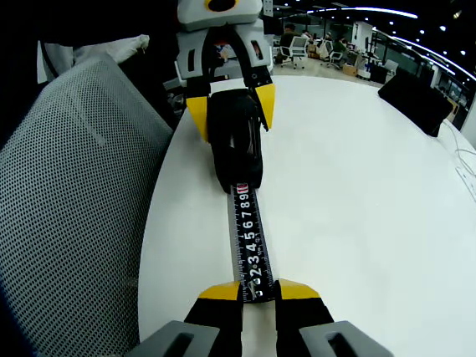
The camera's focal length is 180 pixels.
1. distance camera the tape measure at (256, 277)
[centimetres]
11.9 cm
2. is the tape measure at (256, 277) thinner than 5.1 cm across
yes
